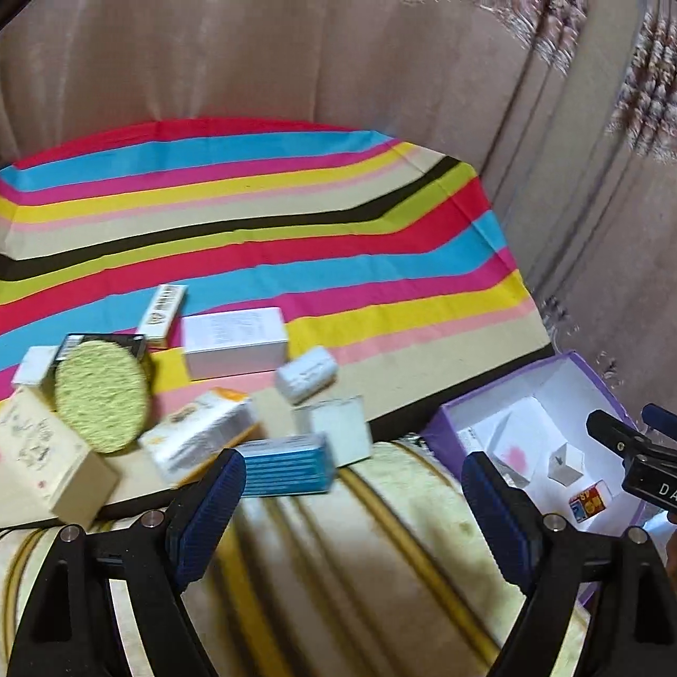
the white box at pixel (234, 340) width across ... 5.2 centimeters
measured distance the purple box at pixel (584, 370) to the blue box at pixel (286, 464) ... 44.4 centimeters
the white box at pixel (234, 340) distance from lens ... 23.3 centimeters
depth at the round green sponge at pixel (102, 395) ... 16.9 centimeters
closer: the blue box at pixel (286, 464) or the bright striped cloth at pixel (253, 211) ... The blue box
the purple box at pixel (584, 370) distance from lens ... 39.1 centimeters
